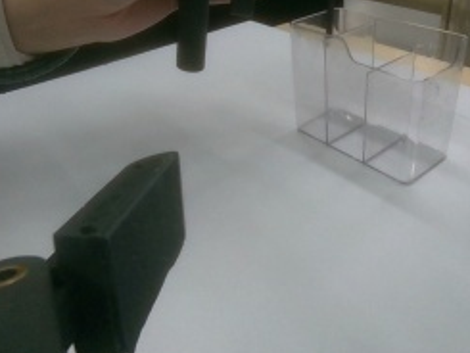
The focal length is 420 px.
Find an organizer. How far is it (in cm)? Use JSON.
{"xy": [363, 73], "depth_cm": 29.8}
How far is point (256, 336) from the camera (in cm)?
21.9
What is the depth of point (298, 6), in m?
1.277
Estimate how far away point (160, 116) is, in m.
0.427
